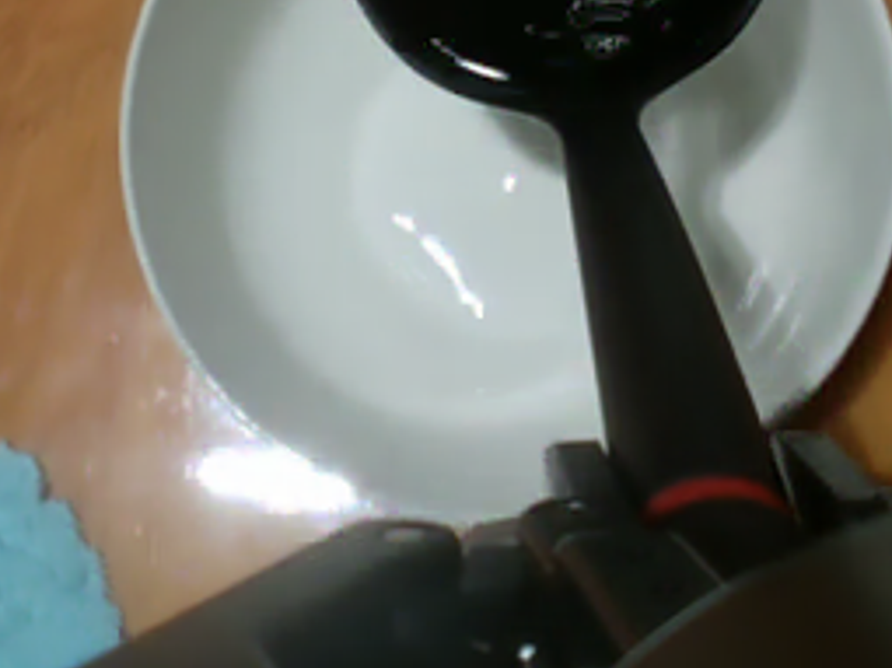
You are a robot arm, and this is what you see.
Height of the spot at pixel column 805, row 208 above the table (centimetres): 4.2
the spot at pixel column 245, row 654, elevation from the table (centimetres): 31.1
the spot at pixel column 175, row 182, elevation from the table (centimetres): 6.4
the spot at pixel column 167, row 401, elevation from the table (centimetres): 0.0
